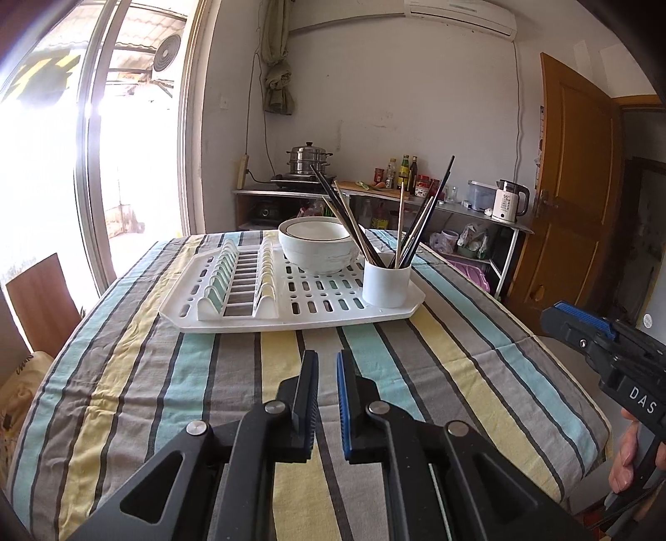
Prompt: What depth does the camera see the spot at (405, 438) at? (in m) Return JSON.
Response: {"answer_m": 0.063}

Prompt: farther from camera: the spot at (411, 172) than the spot at (523, 349)? Return JSON.
Response: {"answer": true}

Prompt: Give me the range from the camera to the spot at (466, 340). (in m) Return JSON.
Response: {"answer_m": 0.321}

Prompt: Under 0.3 m from the camera, the spot at (228, 266)? Return JSON.
Response: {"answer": false}

Prompt: Tell me the distance from the viewpoint to the spot at (389, 83). (in m) Return JSON.
Response: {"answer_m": 1.314}

Prompt: So how far away from us is the spot at (293, 324) in this picture? (in m) Return JSON.
Response: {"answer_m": 0.305}

